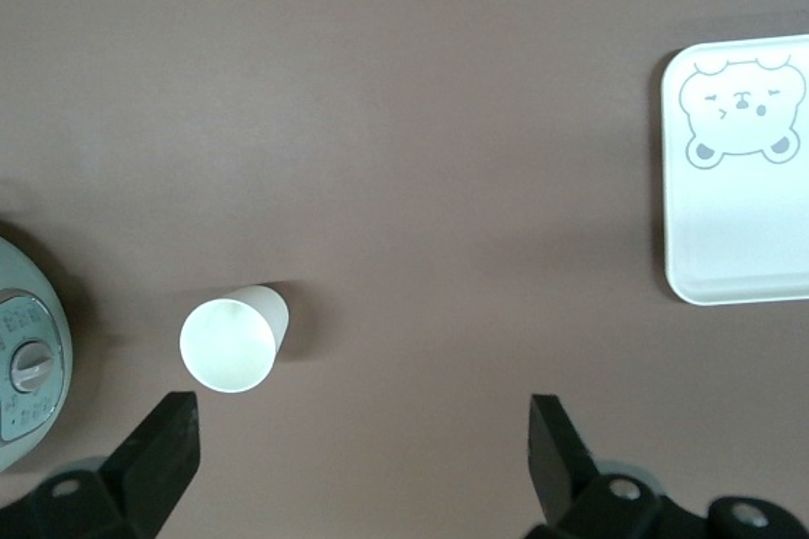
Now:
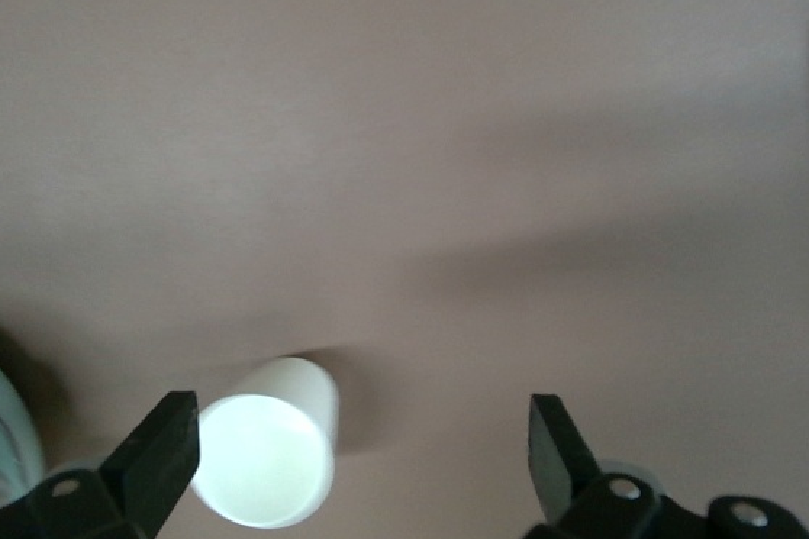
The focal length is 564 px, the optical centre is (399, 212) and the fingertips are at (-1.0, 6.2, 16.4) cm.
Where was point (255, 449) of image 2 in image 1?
[225, 338]
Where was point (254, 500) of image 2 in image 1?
[219, 374]
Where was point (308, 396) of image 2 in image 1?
[267, 309]
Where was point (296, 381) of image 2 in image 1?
[260, 299]
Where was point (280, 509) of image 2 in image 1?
[237, 383]
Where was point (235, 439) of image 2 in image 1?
[211, 328]
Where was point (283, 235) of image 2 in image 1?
[261, 196]
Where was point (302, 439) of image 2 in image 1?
[258, 335]
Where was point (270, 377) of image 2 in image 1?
[243, 294]
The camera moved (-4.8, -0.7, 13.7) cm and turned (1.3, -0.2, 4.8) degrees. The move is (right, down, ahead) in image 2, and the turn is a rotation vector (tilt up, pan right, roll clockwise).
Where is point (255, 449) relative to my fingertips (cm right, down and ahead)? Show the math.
Match in image 1: (225, 338)
Lens distortion: small
With the camera's turn undone = (225, 338) rotated by (-1.3, 0.2, -4.8) degrees = (238, 365)
Disparity in y = 365 − 449 = -84 px
Pixels from centre = 365 − 212 = 153 px
Depth = (focal length × move down − pixels from centre × move ahead) / disparity = (564 × (-0.7) − 153 × 13.7) / (-84) = (-394.8 − 2096.1) / (-84) = -2490.9 / (-84) = 29.7 cm
Right of the camera ≈ -7.6 cm
Down from the camera ≈ 12.7 cm
Offset = (right, down, depth) − fingertips = (-7.6, 12.7, 29.7) − (-1.0, 6.2, 16.4) = (-6.6, 6.5, 13.3) cm
Would the fingertips close on that exact spot? no
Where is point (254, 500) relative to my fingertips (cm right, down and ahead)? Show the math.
Match in image 1: (219, 374)
Lens distortion: small
With the camera's turn undone = (219, 374) rotated by (-1.3, 0.2, -4.8) degrees = (235, 402)
Disparity in y = 402 − 500 = -98 px
Pixels from centre = 402 − 212 = 190 px
Depth = (focal length × move down − pixels from centre × move ahead) / disparity = (564 × (-0.7) − 190 × 13.7) / (-98) = (-394.8 − 2603) / (-98) = -2997.8 / (-98) = 30.6 cm
Right of the camera ≈ -7.9 cm
Down from the camera ≈ 15.8 cm
Offset = (right, down, depth) − fingertips = (-7.9, 15.8, 30.6) − (-1.0, 6.2, 16.4) = (-6.9, 9.6, 14.2) cm
Would the fingertips close on that exact spot? no
